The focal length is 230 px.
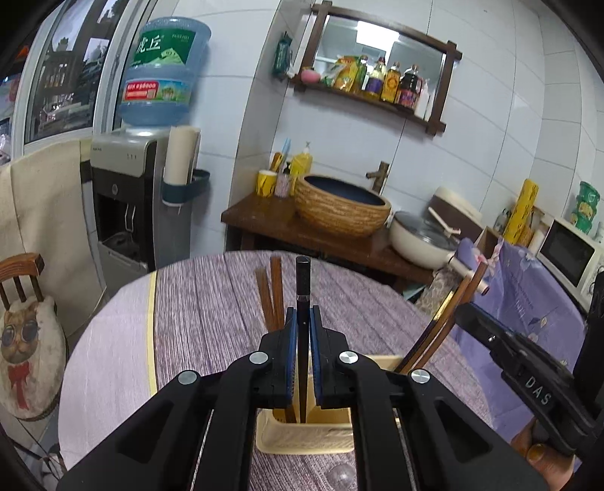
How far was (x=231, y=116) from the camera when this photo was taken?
65.5 centimetres

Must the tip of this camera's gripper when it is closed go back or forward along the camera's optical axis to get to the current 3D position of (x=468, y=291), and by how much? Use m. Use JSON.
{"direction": "forward", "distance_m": 0.040}

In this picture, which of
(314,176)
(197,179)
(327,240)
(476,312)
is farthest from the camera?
(314,176)

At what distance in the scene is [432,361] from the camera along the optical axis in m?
0.40

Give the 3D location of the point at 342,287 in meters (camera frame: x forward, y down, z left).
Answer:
(0.548, 0.083, -0.095)

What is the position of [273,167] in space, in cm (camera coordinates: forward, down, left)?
(104.7, -41.3, 14.0)

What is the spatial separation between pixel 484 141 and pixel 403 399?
1.36 metres

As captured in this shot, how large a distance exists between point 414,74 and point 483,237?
958 mm

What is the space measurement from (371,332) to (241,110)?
0.75m

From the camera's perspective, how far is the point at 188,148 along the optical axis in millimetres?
532

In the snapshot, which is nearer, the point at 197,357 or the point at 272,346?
the point at 272,346

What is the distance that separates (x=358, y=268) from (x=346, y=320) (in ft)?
1.23

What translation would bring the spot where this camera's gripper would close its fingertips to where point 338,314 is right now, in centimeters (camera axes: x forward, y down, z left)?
(33.4, 9.2, -7.3)

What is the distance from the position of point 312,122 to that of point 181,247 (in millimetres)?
816

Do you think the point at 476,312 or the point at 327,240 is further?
the point at 327,240

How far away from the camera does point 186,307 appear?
1.206 ft

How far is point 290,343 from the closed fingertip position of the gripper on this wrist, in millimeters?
43

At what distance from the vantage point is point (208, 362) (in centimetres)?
29.6

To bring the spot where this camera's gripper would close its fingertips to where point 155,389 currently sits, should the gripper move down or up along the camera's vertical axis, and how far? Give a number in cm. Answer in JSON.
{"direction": "down", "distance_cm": 14.8}

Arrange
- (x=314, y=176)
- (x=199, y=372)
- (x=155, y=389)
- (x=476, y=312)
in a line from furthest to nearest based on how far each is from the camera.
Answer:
(x=314, y=176) → (x=199, y=372) → (x=155, y=389) → (x=476, y=312)

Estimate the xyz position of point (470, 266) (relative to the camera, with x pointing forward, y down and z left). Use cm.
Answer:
(65.8, 4.4, -58.9)

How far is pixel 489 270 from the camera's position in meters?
0.69

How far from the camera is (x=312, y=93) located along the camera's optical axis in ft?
2.98

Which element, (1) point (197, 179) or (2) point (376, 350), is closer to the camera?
(2) point (376, 350)

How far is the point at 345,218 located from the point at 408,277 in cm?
30.6

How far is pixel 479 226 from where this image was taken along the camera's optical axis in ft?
2.71

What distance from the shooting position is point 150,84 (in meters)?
0.42
